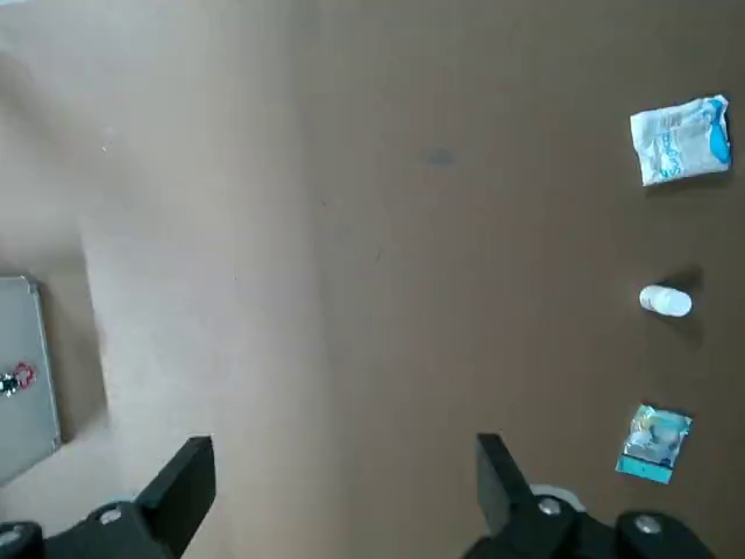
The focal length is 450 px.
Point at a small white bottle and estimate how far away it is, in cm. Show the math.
Location: (668, 302)
Opposite edges: (639, 295), (691, 306)
Apparent size = √((691 − 639)² + (306 − 295)²) = 53 px
Physical size ≈ 6.1 cm
Distance from the camera = focal length × physical size / apparent size = 450 × 6.1 / 53 = 51.8 cm
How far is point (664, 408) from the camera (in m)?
0.600
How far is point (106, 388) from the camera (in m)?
0.625
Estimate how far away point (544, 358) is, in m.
0.598
